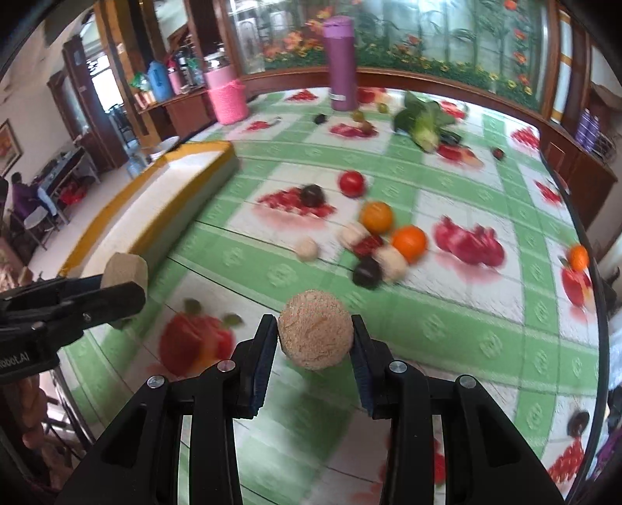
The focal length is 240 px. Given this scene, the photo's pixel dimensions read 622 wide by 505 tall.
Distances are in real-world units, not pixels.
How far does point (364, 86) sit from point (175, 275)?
1.222 m

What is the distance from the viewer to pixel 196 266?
0.229 meters

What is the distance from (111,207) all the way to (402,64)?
1.291 m

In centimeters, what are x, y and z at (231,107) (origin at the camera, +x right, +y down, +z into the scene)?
(-17.7, -34.4, 44.3)

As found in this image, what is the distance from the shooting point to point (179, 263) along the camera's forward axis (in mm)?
235

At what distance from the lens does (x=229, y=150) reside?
297mm

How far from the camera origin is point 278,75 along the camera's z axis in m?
1.043

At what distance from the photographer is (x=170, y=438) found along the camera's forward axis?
0.157ft

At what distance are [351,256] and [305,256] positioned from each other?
0.135ft

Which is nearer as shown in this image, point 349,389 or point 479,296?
point 349,389

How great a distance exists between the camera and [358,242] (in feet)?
0.655

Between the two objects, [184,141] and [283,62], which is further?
[283,62]

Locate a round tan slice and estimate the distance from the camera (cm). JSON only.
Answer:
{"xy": [316, 335], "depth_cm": 9.8}

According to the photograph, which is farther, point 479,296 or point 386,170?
point 386,170

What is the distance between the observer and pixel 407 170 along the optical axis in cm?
28.4

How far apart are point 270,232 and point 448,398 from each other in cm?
21.5

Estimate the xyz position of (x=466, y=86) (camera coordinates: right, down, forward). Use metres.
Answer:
(0.757, -0.833, 0.728)

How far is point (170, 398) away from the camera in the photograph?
0.062 meters
